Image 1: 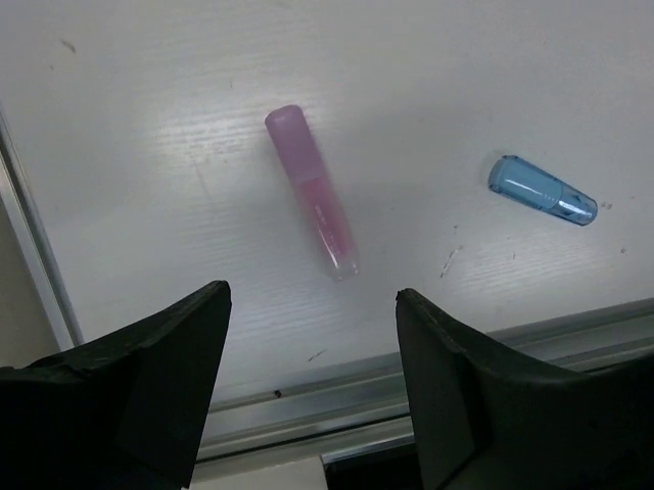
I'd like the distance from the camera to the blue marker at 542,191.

10.8 inches

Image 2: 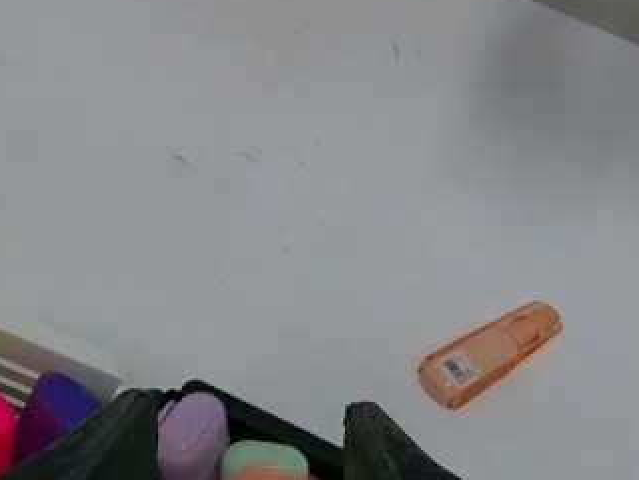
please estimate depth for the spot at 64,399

8.5 inches

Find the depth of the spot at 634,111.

21.3 inches

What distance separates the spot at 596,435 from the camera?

14.4 inches

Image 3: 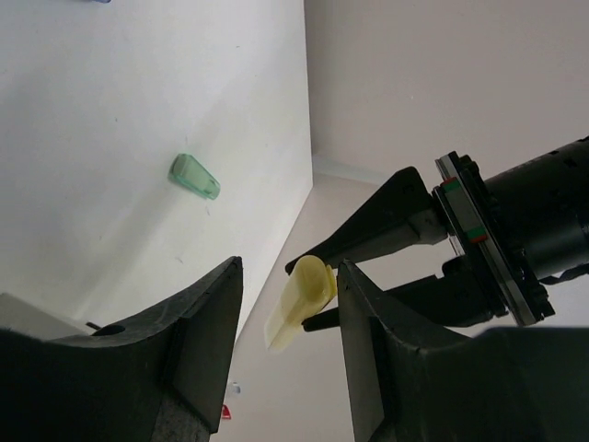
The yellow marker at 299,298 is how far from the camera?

6.5 inches

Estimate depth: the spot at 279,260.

29.4 inches

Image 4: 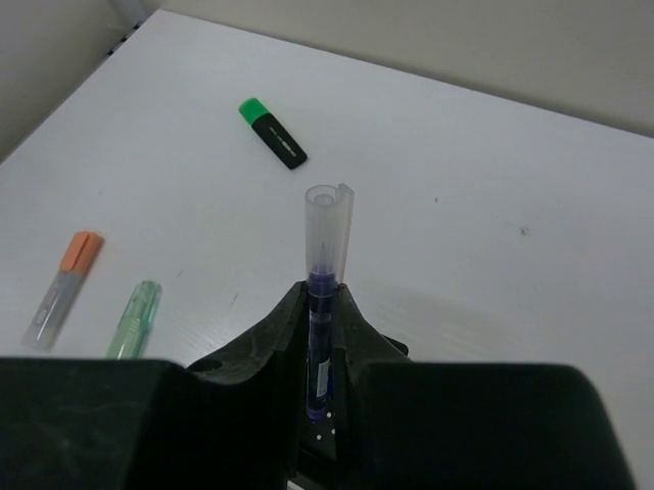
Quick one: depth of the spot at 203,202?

16.3 inches

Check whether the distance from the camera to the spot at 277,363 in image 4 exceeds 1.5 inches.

Yes

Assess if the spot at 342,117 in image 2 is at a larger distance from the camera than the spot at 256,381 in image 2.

Yes

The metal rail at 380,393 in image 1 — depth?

12.6 inches

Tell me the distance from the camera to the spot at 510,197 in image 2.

18.1 inches

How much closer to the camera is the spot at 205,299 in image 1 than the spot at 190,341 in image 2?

9.0 inches

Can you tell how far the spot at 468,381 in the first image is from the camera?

2.9 inches

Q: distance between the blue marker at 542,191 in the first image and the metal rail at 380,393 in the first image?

7.6 inches

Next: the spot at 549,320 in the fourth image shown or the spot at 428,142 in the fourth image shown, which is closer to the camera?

The spot at 549,320 in the fourth image shown

